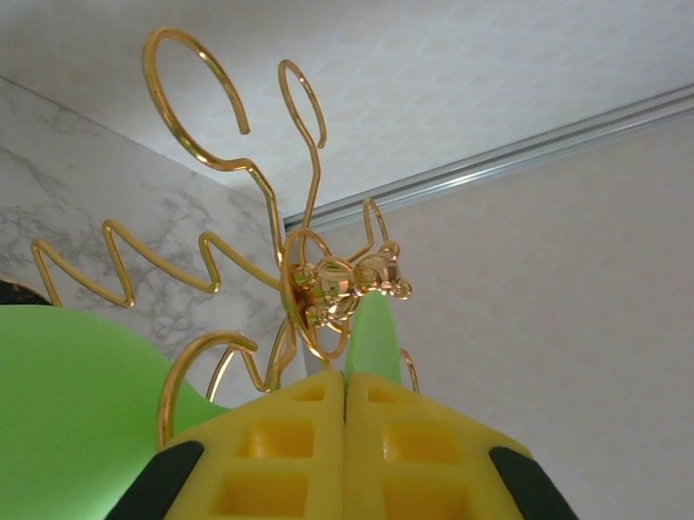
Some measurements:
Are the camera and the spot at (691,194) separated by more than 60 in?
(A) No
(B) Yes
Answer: (A) No
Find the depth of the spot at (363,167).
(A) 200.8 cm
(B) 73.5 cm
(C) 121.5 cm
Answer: (B) 73.5 cm
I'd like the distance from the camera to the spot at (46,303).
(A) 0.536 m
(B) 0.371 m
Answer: (B) 0.371 m
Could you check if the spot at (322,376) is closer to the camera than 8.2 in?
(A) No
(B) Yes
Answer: (B) Yes
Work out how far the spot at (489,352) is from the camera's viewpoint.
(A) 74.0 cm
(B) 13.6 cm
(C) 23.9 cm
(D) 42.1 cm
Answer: (A) 74.0 cm
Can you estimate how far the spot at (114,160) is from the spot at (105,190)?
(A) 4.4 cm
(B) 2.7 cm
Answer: (A) 4.4 cm
